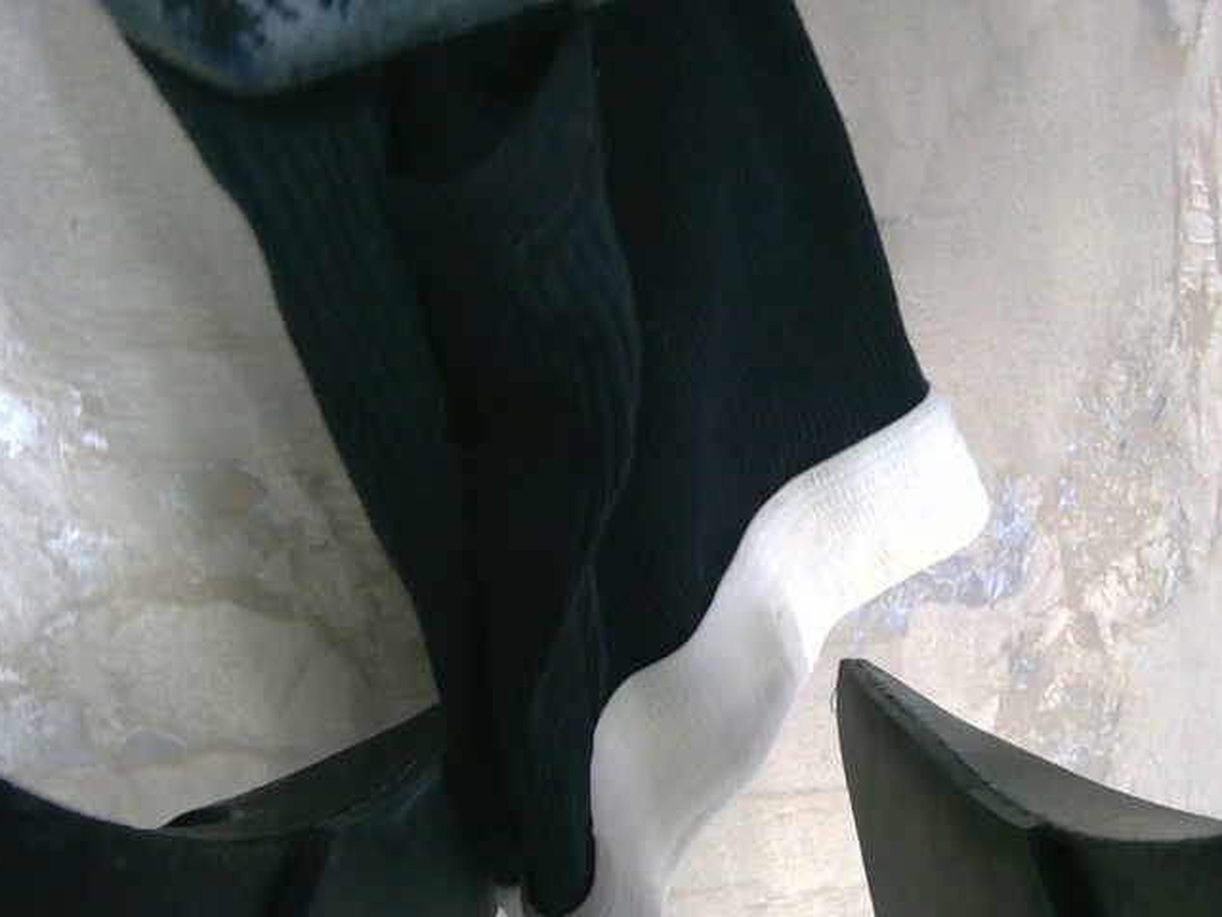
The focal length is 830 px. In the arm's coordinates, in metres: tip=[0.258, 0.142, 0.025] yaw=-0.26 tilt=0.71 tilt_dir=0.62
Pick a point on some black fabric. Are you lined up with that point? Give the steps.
Black fabric: at (560, 495)
Going straight down, the gripper lands at: (649, 650)
Gap right in the image ≈ -0.033 m
Gap up in the image ≈ 0.044 m
Image right, in the arm's axes = (cos(yaw), sin(yaw)) = (cos(-0.26), sin(-0.26)) = (0.966, -0.257)
Image up, in the arm's axes = (-sin(yaw), cos(yaw)) = (0.257, 0.966)
Move = gap right × image right + gap up × image up = -0.033 × (0.966, -0.257) + 0.044 × (0.257, 0.966) = (-0.021, 0.051) m
Goal = tip + move = (0.258, 0.142) + (-0.021, 0.051) = (0.237, 0.193) m
Distance to move = √((-0.021)² + 0.051²) = 0.055 m
Lined up (within 0.02 m)? 0.055 ≥ 0.02, so no
